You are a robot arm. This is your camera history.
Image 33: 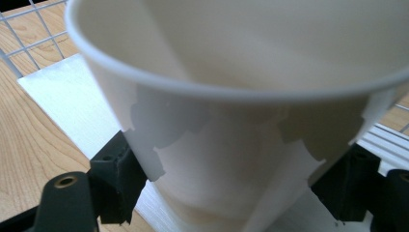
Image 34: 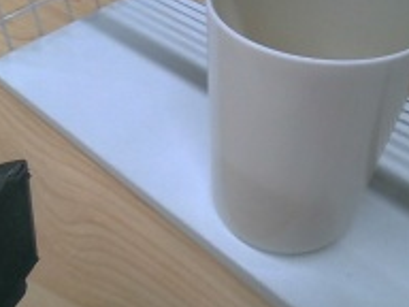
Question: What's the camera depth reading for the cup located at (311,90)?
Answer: 12.9 cm

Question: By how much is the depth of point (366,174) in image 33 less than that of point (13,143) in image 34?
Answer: 20.1 cm

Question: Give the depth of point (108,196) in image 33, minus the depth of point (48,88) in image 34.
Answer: -21.0 cm

